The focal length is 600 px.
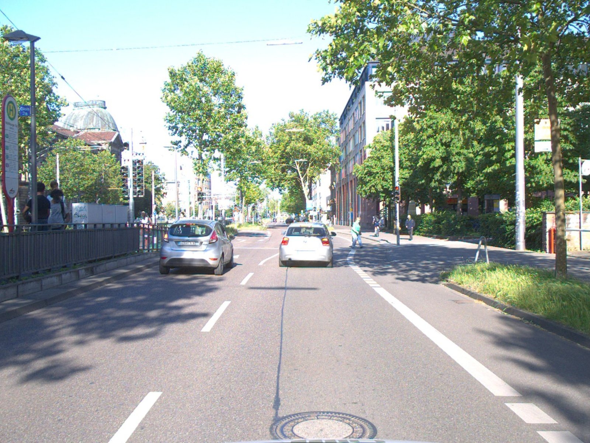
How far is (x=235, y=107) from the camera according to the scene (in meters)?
38.5

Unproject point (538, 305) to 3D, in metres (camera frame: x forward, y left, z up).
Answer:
(9.43, -3.88, -1.27)

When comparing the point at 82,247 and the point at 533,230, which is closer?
the point at 82,247

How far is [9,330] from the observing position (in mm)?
8137

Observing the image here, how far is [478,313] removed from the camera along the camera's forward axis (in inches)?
392

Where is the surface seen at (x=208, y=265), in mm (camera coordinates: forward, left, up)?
(15655, 2270, -1094)

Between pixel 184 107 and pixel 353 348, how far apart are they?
3149cm

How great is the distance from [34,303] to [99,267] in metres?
4.82

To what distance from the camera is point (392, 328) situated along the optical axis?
28.1ft

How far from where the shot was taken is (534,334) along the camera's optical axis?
817 cm

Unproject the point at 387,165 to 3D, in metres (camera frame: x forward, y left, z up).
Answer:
(54.71, -8.52, 4.89)

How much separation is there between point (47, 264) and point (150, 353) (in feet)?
19.7

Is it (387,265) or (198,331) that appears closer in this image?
(198,331)

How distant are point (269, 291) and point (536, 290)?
211 inches

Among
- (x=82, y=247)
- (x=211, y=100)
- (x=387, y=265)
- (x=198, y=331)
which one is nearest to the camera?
(x=198, y=331)

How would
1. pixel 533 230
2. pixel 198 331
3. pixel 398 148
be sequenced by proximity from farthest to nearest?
1. pixel 398 148
2. pixel 533 230
3. pixel 198 331

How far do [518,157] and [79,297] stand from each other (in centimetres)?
2035

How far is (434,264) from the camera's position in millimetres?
19733

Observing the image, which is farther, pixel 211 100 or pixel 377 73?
pixel 211 100

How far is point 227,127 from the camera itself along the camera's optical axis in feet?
125

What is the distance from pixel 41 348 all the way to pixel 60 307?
3299 mm

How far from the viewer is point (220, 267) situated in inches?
622

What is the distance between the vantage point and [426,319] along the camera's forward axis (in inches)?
366
